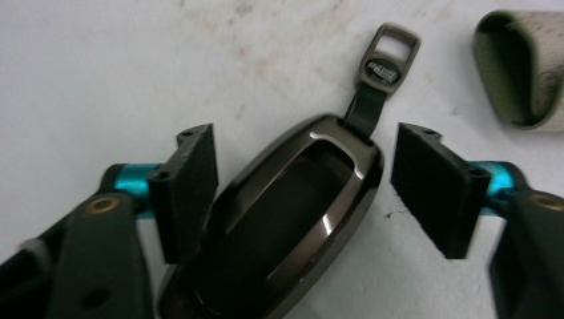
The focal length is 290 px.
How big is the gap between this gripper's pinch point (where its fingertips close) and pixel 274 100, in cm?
3.7

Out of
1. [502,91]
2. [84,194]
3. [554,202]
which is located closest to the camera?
[554,202]

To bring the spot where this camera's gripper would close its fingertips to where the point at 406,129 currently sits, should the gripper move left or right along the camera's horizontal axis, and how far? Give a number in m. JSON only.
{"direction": "right", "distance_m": 0.030}

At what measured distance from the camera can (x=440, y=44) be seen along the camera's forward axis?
0.469ft

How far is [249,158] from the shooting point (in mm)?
116

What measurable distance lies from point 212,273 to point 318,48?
10.9 centimetres

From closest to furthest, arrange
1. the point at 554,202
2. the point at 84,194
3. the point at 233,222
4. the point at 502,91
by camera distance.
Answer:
1. the point at 554,202
2. the point at 233,222
3. the point at 84,194
4. the point at 502,91

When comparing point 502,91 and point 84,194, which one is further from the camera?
point 502,91

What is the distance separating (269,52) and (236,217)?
3.33 inches

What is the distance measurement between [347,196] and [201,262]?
50 millimetres

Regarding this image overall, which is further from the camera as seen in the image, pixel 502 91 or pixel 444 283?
pixel 502 91

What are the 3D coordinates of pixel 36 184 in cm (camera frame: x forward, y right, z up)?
(10.7, -9.2, -0.9)

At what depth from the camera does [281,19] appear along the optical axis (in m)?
0.14

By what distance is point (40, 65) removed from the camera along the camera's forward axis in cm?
12.6

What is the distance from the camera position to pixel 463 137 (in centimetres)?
12.4

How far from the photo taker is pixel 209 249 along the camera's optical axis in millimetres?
82

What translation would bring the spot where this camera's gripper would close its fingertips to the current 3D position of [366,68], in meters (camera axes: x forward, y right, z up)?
(0.016, 0.029, 0.047)

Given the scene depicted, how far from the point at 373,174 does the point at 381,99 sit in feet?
0.14

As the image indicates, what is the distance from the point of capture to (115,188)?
0.07 metres

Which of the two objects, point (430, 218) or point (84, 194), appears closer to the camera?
point (430, 218)

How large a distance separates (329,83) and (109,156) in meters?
0.10

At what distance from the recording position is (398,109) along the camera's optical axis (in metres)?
0.13

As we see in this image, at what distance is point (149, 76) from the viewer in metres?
0.13

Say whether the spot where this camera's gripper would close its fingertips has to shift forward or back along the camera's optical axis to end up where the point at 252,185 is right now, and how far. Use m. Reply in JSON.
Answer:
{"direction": "back", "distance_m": 0.022}

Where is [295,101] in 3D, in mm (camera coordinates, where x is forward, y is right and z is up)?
(127, 6, 25)

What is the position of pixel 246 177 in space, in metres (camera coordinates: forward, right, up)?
(0.091, -0.011, -0.006)
